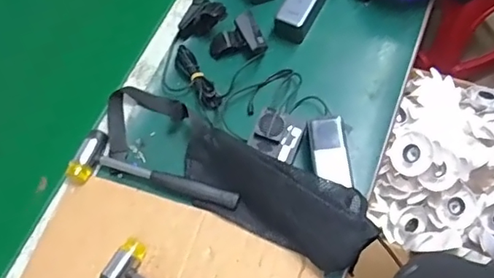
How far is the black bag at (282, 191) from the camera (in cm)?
70.2
